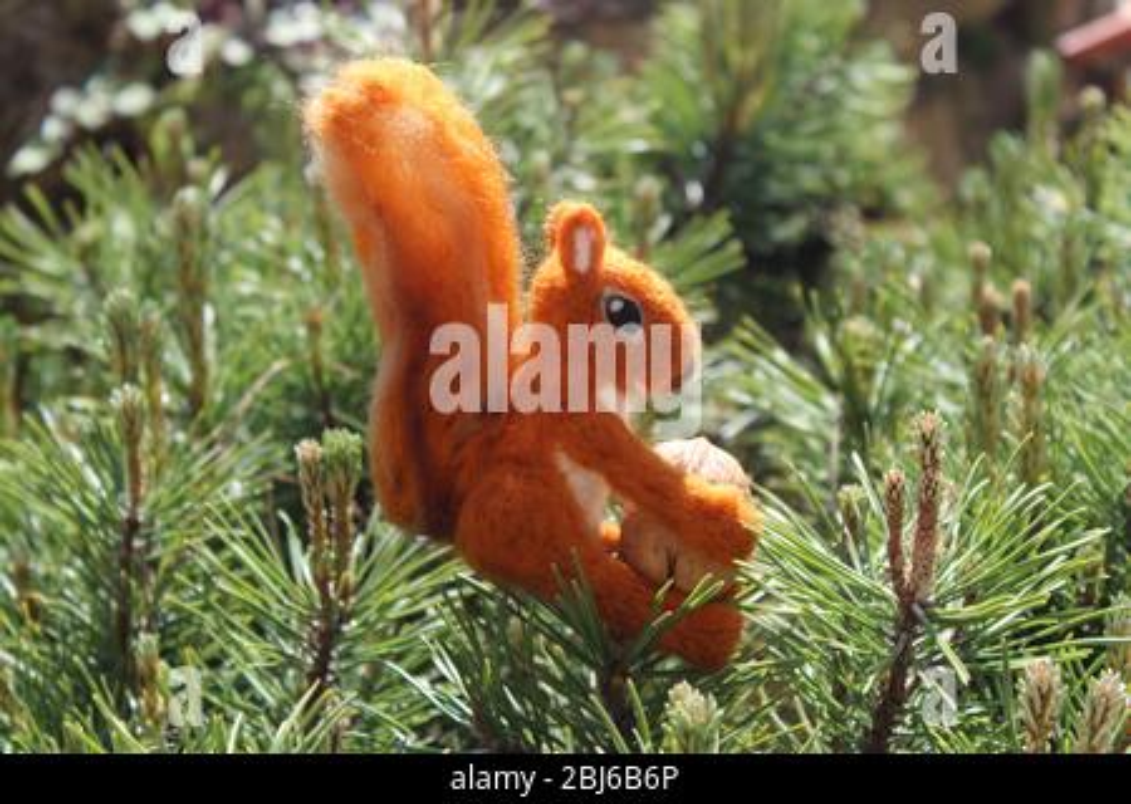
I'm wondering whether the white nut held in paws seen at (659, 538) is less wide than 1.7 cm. No
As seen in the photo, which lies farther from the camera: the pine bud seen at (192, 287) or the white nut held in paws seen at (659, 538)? pine bud
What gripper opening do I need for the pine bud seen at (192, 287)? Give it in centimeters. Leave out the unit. 0.9
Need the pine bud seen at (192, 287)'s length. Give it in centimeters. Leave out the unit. 7.4
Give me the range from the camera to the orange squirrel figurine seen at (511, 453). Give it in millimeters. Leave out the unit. 657
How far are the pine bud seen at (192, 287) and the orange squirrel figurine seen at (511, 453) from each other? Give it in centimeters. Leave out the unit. 22.3
